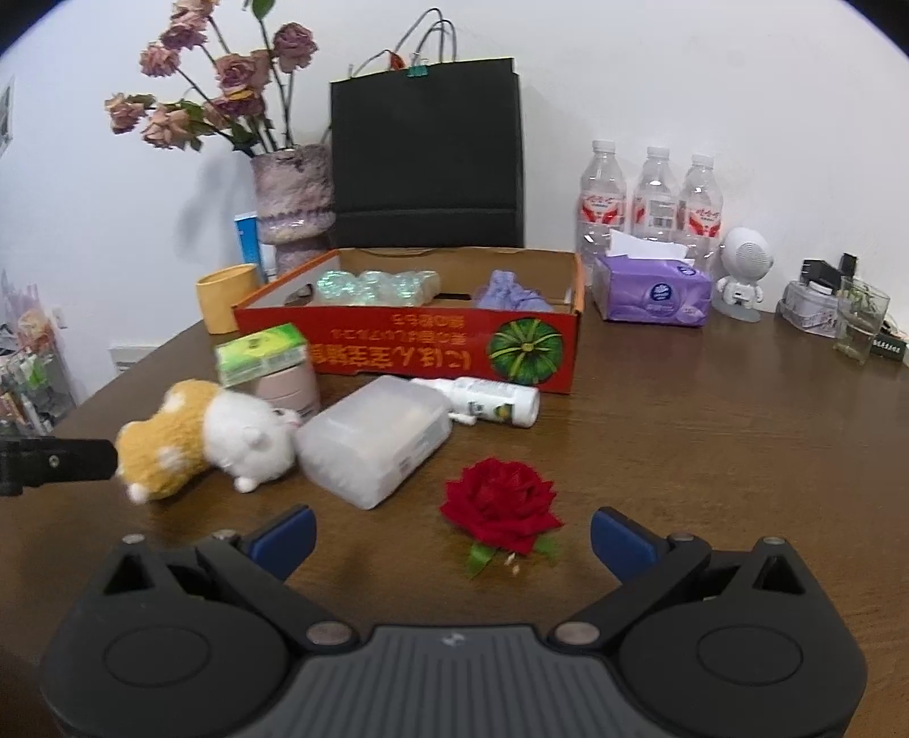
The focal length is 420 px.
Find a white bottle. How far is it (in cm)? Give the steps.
Pixel: (488, 401)
Endpoints: (472, 425), (477, 378)
Apparent span = √((477 - 472)² + (425 - 378)²) = 47 px
True span ≈ 3.5 cm
Depth = focal length × true span / apparent span = 420 × 3.5 / 47 = 31.3 cm
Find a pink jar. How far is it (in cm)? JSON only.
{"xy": [290, 389], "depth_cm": 30.0}
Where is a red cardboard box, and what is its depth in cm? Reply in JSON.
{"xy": [397, 346], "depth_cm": 35.3}
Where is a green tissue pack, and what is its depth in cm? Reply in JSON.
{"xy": [261, 352], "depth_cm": 27.6}
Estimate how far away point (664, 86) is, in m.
0.41
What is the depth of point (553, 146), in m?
0.52
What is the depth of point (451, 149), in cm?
45.1
